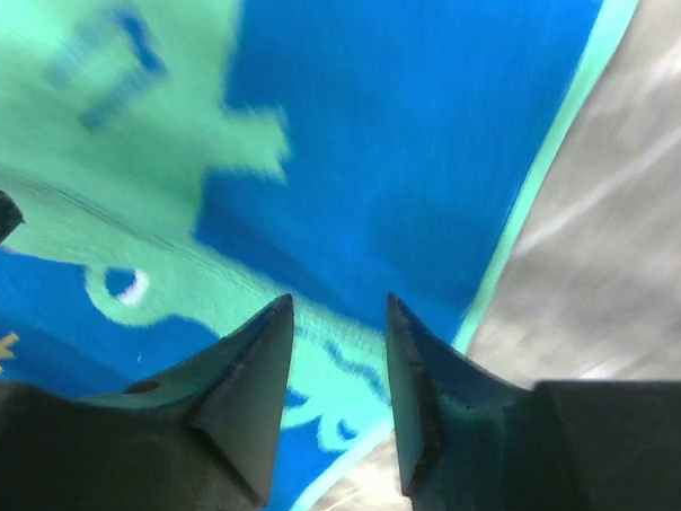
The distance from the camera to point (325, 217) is 7.4 in.
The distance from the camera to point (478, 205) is 6.7 in.
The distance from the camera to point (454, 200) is 6.8 in.
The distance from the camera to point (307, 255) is 7.8 in.
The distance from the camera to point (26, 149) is 8.3 in.
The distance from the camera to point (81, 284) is 9.4 in.
